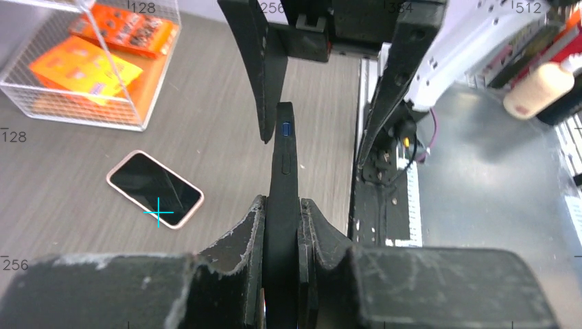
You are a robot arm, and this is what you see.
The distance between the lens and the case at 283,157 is 0.153 m.
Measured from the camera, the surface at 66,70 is 0.515 m away.
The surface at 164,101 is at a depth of 0.587 m.
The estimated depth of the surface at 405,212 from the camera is 0.551 m.
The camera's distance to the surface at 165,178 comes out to 0.501 m.
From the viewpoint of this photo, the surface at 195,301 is 0.036 m away.
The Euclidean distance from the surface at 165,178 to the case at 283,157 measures 0.406 m.
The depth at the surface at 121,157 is 0.515 m.
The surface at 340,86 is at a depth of 0.688 m.
